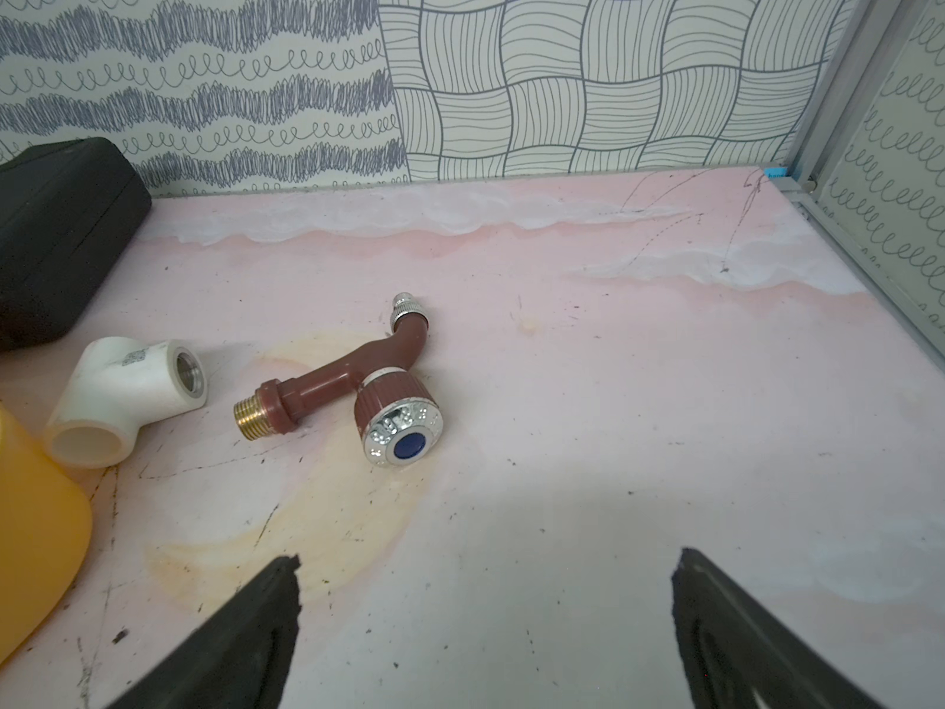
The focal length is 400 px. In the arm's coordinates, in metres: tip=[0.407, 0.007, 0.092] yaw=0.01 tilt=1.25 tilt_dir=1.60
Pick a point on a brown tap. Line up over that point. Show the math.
Brown tap: pixel (398, 415)
Where the gripper would land: (494, 644)
Error right in the image ≈ -0.039 m
Error up in the image ≈ 0.072 m
Image right, in the arm's axes = (cos(yaw), sin(yaw)) = (cos(0.01), sin(0.01)) = (1.000, 0.010)
Image up, in the arm's axes = (-sin(yaw), cos(yaw)) = (-0.010, 1.000)
Move = error right × image right + error up × image up = -0.039 × (1.000, 0.010) + 0.072 × (-0.010, 1.000) = (-0.040, 0.072) m
Goal = tip + move = (0.407, 0.007) + (-0.040, 0.072) = (0.367, 0.079) m
Length of the move = √((-0.040)² + 0.072²) = 0.082 m
Lined up before the move (within 0.02 m)? 0.082 ≥ 0.02, so no
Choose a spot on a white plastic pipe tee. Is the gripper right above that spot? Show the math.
White plastic pipe tee: pixel (134, 385)
Where the gripper would land: (494, 644)
Error right in the image ≈ -0.178 m
Error up in the image ≈ 0.096 m
Image right, in the arm's axes = (cos(yaw), sin(yaw)) = (cos(0.01), sin(0.01)) = (1.000, 0.010)
Image up, in the arm's axes = (-sin(yaw), cos(yaw)) = (-0.010, 1.000)
Move = error right × image right + error up × image up = -0.178 × (1.000, 0.010) + 0.096 × (-0.010, 1.000) = (-0.179, 0.094) m
Goal = tip + move = (0.407, 0.007) + (-0.179, 0.094) = (0.228, 0.101) m
Length of the move = √((-0.179)² + 0.094²) = 0.202 m
Lined up (within 0.02 m)? 0.202 ≥ 0.02, so no
